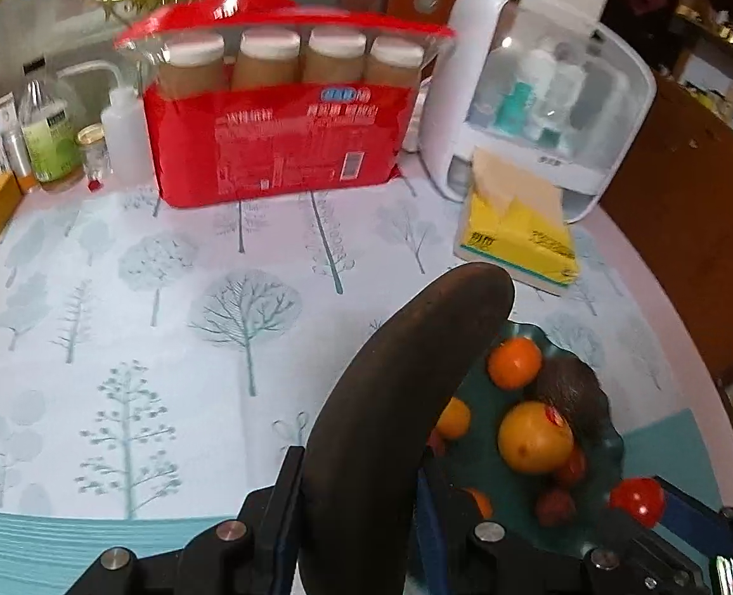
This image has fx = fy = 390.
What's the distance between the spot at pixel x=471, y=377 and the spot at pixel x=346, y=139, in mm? About 275 mm, straight-line.
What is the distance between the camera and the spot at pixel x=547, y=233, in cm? Roughly 38.6 cm.
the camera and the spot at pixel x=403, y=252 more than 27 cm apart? Yes.
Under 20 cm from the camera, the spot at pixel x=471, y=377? No.
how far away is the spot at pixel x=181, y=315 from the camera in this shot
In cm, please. The camera is 30.6 cm from the spot at pixel x=181, y=315.
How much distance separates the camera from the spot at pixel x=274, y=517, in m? The depth is 0.077 m.
